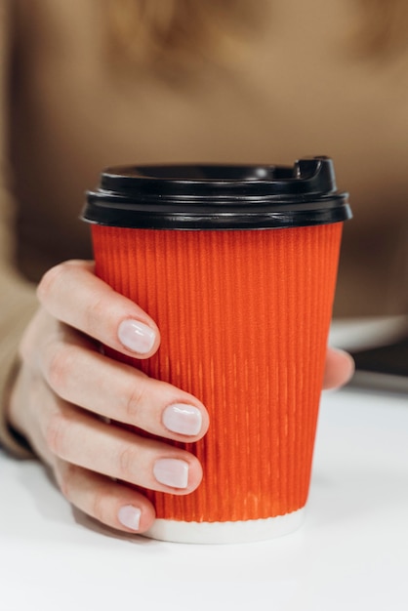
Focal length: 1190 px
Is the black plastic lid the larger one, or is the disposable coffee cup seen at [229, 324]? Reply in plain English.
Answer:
Comparing the black plastic lid and the disposable coffee cup seen at [229, 324], the one that measures more along its longest axis is the disposable coffee cup.
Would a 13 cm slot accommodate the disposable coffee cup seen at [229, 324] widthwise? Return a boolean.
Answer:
True
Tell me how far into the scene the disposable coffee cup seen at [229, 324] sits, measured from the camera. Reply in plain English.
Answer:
The disposable coffee cup seen at [229, 324] appears at a camera distance of 39.9 cm.
